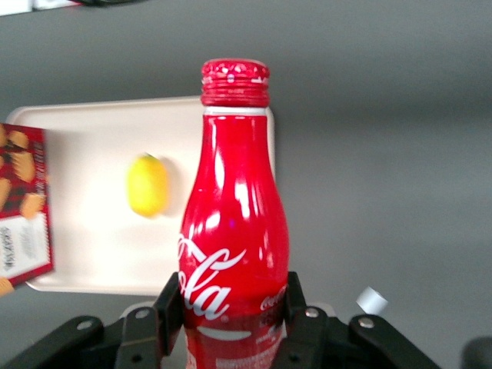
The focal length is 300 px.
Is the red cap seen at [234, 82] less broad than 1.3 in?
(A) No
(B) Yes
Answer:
B
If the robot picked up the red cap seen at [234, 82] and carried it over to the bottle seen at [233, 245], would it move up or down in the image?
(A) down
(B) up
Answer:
A
